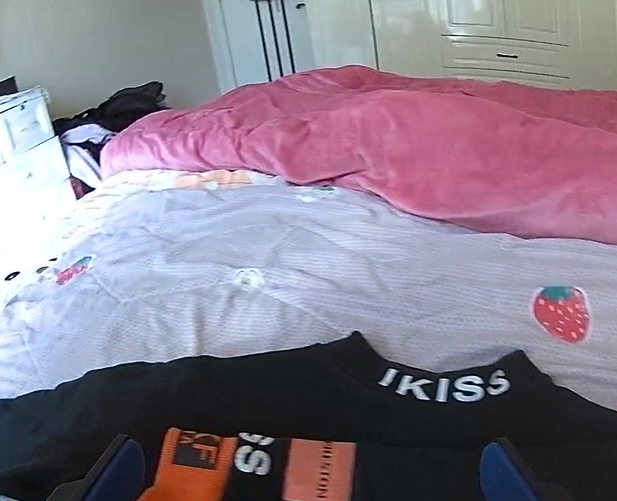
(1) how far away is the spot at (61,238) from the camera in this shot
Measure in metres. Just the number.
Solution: 0.679
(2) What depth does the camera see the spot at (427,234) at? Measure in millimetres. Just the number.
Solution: 469
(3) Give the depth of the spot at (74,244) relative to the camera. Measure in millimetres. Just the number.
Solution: 637
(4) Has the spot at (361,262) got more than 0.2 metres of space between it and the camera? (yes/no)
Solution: yes
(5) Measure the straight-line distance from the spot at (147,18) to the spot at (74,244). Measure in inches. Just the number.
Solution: 98.4
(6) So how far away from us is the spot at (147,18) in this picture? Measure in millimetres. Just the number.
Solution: 2415
